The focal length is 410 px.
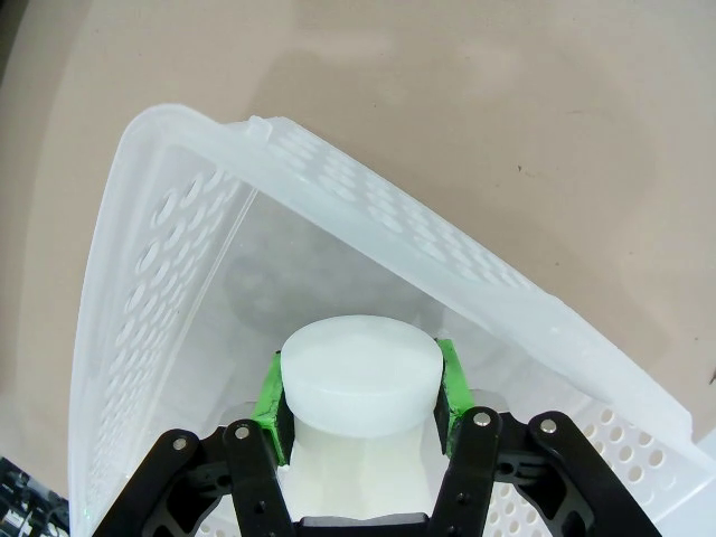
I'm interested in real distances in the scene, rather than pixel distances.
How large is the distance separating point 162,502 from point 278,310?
0.286ft

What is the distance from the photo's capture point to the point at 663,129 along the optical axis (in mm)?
110

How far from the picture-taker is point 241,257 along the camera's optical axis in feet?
0.467

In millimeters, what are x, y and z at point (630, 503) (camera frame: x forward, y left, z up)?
(64, -59, -49)

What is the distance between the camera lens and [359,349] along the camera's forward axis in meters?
0.122

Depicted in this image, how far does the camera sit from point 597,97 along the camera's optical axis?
109mm

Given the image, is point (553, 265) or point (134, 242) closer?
point (134, 242)

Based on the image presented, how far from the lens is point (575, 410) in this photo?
7.00 inches

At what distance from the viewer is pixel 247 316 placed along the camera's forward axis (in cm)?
15.5

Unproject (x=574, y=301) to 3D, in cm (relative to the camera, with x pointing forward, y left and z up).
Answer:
(14.7, -8.7, -1.0)

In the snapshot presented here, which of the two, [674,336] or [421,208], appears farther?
[674,336]

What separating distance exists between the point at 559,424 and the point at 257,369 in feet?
0.404

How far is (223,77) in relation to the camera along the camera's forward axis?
0.370ft

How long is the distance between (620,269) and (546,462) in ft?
0.305

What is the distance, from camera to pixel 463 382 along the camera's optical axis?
0.119 m

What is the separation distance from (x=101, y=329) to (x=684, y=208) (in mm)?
198

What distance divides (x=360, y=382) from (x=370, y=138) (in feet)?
0.242

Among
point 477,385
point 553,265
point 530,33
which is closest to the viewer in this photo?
point 530,33

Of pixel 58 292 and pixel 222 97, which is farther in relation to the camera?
pixel 58 292

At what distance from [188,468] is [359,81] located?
119mm

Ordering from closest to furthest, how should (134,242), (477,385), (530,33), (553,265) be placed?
(134,242) < (530,33) < (553,265) < (477,385)

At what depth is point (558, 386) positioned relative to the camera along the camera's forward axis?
0.557 feet

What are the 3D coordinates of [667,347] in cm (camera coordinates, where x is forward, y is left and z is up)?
(15.9, -15.5, -3.5)
